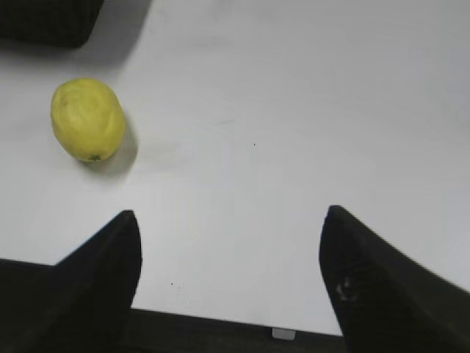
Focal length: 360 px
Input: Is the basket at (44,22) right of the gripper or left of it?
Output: The basket at (44,22)? left.
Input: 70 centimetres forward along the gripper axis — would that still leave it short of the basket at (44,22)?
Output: no
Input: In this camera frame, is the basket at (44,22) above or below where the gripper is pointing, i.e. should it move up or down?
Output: Up from the camera's view.
